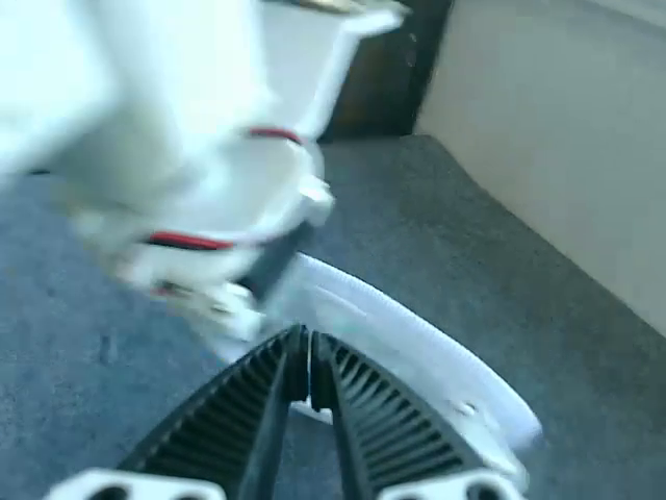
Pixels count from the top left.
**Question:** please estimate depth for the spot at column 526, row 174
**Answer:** 53.2 centimetres.

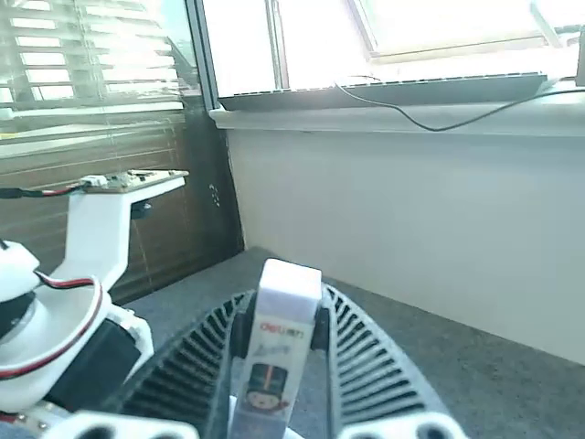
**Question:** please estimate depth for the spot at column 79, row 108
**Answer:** 64.2 centimetres.

